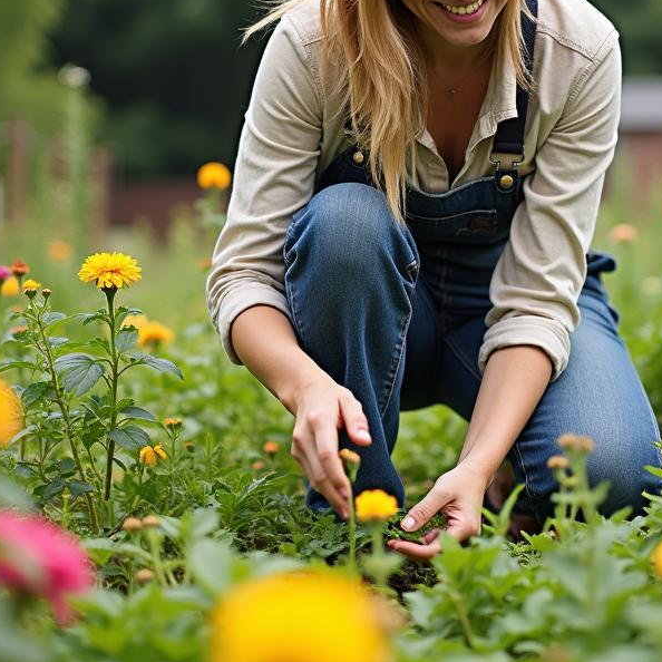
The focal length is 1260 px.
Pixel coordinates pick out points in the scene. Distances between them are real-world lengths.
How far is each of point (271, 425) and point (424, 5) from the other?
1.11 m

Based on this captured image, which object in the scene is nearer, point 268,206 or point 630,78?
point 268,206

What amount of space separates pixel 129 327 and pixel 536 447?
762mm

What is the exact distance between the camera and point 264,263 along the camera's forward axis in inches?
89.1

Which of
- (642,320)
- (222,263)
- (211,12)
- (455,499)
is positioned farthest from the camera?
(211,12)

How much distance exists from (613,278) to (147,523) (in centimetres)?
307

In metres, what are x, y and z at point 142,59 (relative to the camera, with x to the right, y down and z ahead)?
(-3.98, -5.73, 26.54)

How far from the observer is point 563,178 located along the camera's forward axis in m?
2.38

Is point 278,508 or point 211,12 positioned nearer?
point 278,508

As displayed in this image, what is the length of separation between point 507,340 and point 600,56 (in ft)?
2.00

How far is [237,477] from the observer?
80.4 inches

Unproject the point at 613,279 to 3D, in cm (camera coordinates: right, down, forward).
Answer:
(97, -18, 427)

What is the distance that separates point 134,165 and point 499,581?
25.5m

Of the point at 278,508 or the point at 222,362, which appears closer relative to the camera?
the point at 278,508

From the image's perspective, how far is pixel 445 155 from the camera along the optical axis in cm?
243

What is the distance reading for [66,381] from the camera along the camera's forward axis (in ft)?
6.51

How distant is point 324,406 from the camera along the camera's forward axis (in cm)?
179

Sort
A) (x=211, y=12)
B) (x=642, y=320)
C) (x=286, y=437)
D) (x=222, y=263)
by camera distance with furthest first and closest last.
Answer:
(x=211, y=12)
(x=642, y=320)
(x=286, y=437)
(x=222, y=263)

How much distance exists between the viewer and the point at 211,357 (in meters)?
3.17

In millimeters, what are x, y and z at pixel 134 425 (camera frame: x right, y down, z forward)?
(-351, 168, 2289)

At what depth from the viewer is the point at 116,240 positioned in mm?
12424

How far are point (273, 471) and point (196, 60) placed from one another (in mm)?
26552

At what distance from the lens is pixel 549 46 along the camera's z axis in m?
2.36
